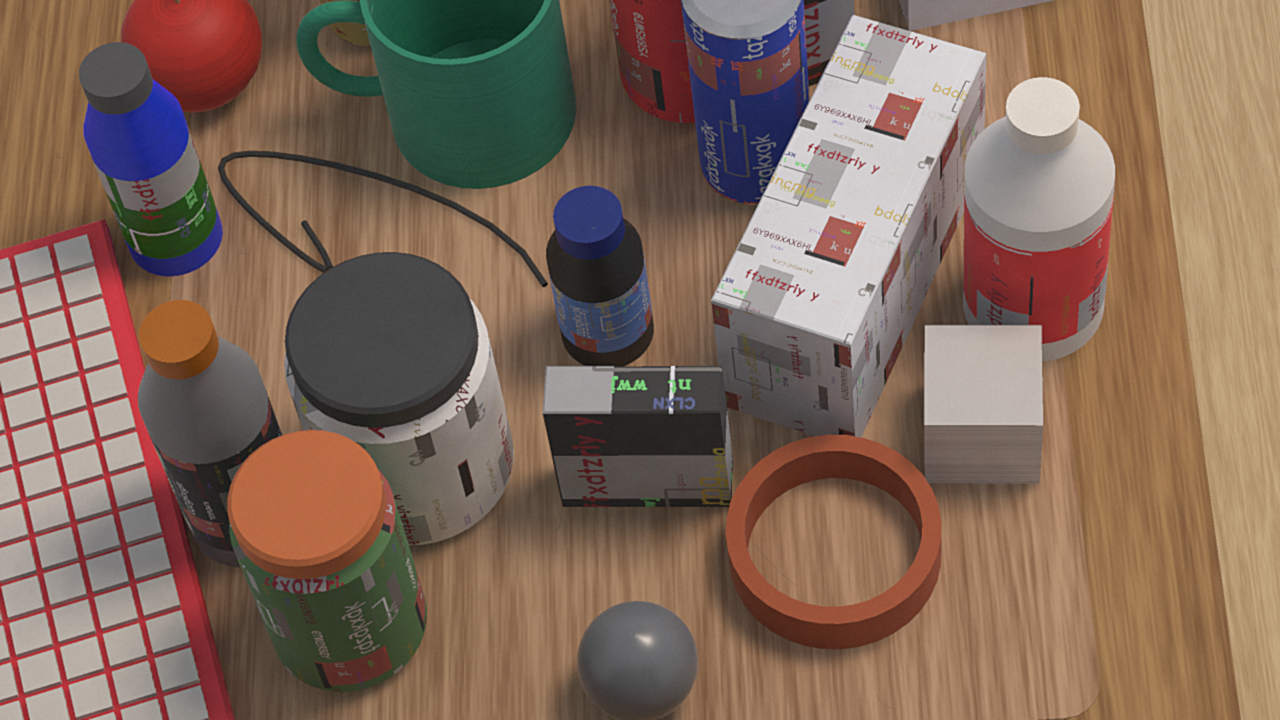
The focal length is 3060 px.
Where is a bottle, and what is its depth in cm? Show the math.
Pixel: (201, 415)
Edge pixels: (157, 453), (271, 406)
Size in the image = sqrt((271 - 157)^2 + (453 - 406)^2) = 123 px
True size ≈ 5.1 cm
Distance = focal length * true size / size in the image = 3060 * 5.1 / 123 = 126.9 cm
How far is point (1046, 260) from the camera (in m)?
1.300
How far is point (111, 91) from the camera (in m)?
1.329
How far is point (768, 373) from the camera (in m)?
1.328
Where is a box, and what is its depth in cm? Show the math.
Pixel: (639, 436)
Edge pixels: (547, 436), (729, 436)
Size in the image = 729 - 547 = 182 px
True size ≈ 7.7 cm
Distance = focal length * true size / size in the image = 3060 * 7.7 / 182 = 129.5 cm
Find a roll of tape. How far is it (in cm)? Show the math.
Pixel: (826, 465)
Edge pixels: (727, 542), (940, 542)
Size in the image = 940 - 727 = 213 px
True size ≈ 9.1 cm
Distance = focal length * true size / size in the image = 3060 * 9.1 / 213 = 130.7 cm
